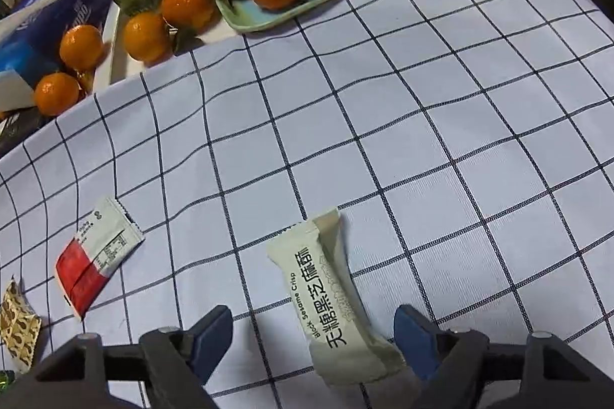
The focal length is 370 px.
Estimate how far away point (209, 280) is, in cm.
19.4
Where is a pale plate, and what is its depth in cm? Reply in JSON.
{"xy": [311, 2], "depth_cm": 23.2}
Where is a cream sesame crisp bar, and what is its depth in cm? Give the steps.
Pixel: (330, 294)
Edges: (299, 224), (366, 382)
Size in the image = sqrt((366 - 299)^2 + (382 - 224)^2) = 172 px
Real size ≈ 8.3 cm
Distance = focal length * real size / size in the image = 370 * 8.3 / 172 = 17.9 cm
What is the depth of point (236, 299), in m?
0.19
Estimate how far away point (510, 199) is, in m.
0.17
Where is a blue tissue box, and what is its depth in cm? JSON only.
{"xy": [27, 43], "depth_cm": 22.9}
